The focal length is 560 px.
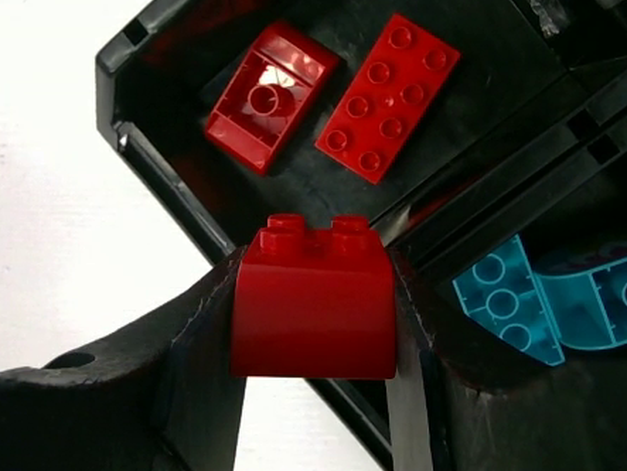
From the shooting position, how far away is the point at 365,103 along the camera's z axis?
0.711ft

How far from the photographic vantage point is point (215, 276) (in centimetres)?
12.2

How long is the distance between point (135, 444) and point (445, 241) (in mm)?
127

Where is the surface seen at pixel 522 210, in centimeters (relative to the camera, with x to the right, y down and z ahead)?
(6.4, -0.8, 16.6)

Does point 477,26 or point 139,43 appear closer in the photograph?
point 139,43

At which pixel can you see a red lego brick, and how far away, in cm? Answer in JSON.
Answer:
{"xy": [314, 303], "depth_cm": 11.1}

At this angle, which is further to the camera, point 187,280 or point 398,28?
point 187,280

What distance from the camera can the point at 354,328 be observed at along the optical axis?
0.362 ft

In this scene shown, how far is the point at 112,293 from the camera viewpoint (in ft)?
0.939

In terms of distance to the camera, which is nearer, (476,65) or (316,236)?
(316,236)

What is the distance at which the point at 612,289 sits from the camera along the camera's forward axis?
205 millimetres

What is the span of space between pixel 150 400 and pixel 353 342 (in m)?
0.049

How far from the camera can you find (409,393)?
8.5 centimetres

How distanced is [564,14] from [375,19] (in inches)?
3.15

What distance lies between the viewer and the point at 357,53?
9.33 inches

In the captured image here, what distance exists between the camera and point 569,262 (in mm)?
215

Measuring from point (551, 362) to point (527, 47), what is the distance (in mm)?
131

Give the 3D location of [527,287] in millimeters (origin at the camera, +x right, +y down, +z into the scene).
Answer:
(88, 21, 226)
